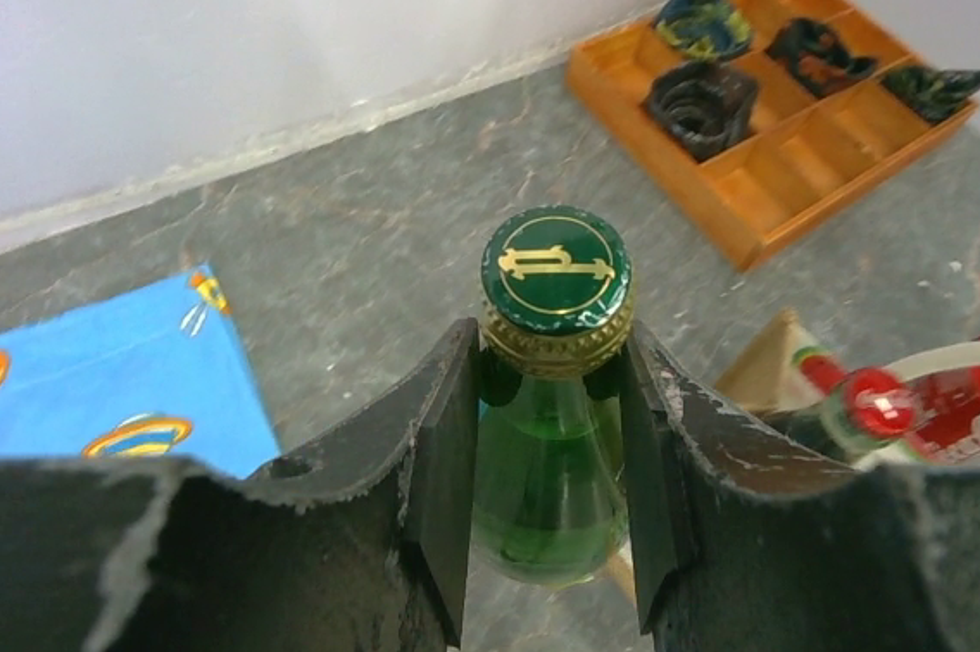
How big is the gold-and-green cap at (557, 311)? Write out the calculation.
Physical span ≈ 2.9 cm
Opposite edges: (557, 206), (557, 376)
Apparent span = 376 - 206 = 170 px
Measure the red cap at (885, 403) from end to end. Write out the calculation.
Physical span ≈ 2.6 cm
Opposite edges: (844, 403), (915, 403)
Apparent span = 915 - 844 = 71 px
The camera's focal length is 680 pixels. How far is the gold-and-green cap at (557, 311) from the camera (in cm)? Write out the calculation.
Distance from the camera = focal length × physical span / apparent span = 680 × 2.9 / 170 = 11.6 cm
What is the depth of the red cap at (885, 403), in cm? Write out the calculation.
Distance from the camera = focal length × physical span / apparent span = 680 × 2.6 / 71 = 24.9 cm
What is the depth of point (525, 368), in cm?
11.7
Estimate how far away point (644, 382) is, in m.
0.105
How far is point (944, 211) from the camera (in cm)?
66.0
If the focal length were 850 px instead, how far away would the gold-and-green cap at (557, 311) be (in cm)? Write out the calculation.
Distance from the camera = focal length × physical span / apparent span = 850 × 2.9 / 170 = 14.5 cm
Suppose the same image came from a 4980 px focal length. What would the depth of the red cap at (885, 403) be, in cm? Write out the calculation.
Distance from the camera = focal length × physical span / apparent span = 4980 × 2.6 / 71 = 182.4 cm
